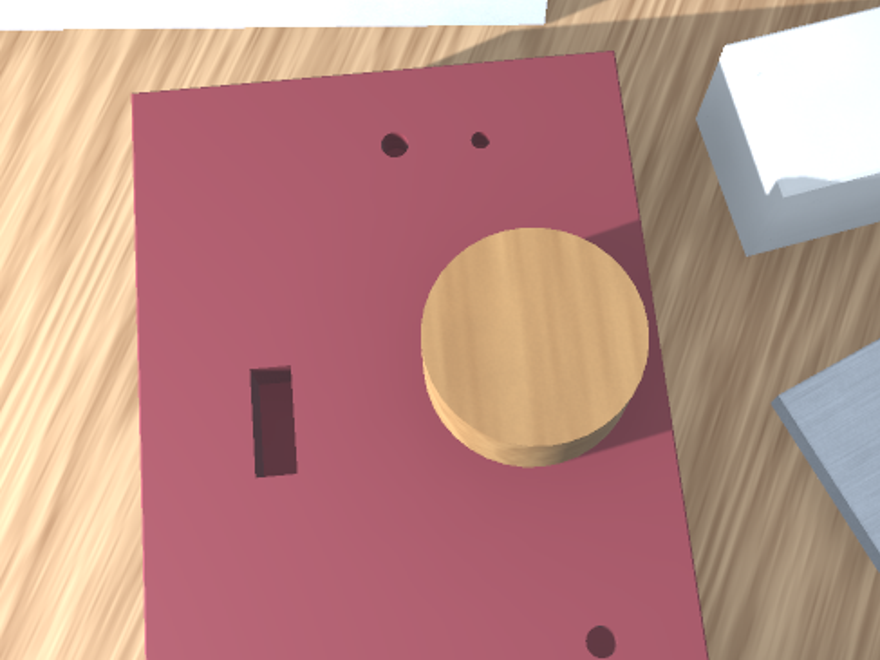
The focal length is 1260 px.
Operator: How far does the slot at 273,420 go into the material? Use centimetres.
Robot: approx. 1.5 centimeters
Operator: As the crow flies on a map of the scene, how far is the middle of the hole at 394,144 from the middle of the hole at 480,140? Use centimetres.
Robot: approx. 2.2 centimeters
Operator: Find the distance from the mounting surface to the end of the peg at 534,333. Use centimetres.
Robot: approx. 2.4 centimeters
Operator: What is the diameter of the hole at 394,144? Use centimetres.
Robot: approx. 0.7 centimeters
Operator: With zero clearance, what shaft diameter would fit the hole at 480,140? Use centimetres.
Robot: approx. 0.5 centimeters
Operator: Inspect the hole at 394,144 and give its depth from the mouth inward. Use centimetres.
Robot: approx. 1.0 centimeters
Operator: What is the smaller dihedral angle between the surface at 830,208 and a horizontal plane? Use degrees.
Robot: approx. 90 degrees
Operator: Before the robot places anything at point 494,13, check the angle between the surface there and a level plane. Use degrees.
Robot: approx. 90 degrees
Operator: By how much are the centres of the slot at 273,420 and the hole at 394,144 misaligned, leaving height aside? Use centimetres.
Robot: approx. 7.7 centimeters
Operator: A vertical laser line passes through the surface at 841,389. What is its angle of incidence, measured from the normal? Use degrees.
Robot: approx. 0 degrees
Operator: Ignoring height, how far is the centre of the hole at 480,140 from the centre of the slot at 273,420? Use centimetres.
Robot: approx. 8.9 centimeters
